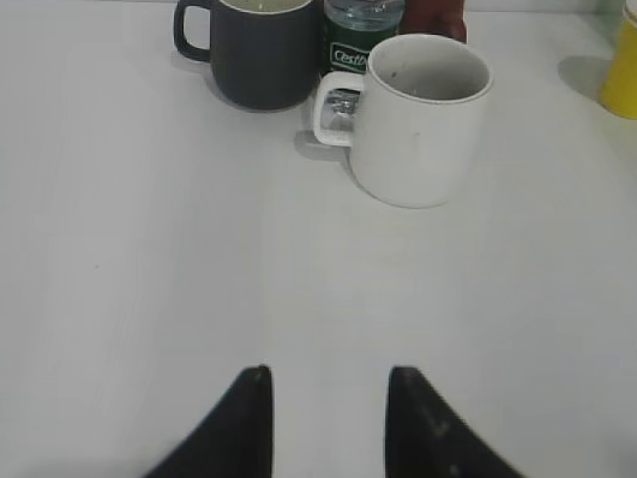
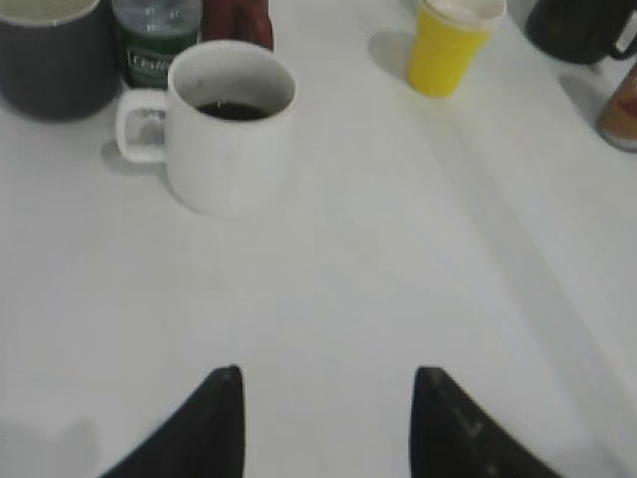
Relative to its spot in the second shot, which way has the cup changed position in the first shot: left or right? right
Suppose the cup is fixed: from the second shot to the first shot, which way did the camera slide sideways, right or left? left
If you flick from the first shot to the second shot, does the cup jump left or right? left
